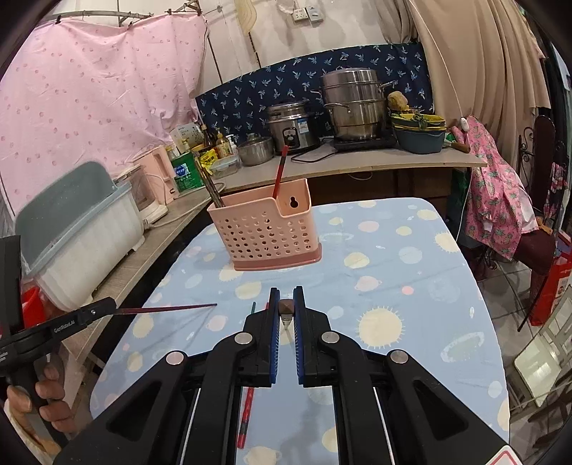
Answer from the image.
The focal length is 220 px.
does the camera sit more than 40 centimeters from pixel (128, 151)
yep
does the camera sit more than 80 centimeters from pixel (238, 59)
yep
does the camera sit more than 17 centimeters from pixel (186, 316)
yep
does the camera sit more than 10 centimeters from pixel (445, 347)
yep
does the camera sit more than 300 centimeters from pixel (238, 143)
nope
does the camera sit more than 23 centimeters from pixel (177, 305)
yep
